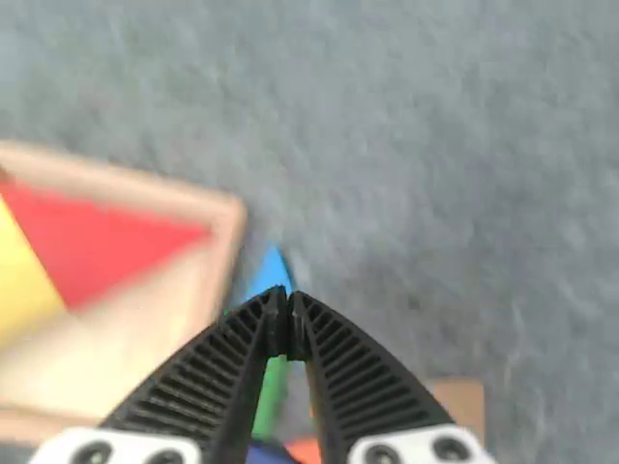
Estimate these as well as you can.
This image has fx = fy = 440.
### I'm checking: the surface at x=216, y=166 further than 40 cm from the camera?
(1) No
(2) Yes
(1) No

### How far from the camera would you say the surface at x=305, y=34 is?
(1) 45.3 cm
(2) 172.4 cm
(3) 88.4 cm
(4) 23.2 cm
(4) 23.2 cm

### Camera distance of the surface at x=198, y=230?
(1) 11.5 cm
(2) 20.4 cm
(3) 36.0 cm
(2) 20.4 cm

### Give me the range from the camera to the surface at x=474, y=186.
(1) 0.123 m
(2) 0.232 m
(2) 0.232 m

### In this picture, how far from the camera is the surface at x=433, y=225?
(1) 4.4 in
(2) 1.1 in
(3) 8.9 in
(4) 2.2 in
(3) 8.9 in

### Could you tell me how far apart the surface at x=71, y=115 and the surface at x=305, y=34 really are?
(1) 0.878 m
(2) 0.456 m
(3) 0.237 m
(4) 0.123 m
(4) 0.123 m

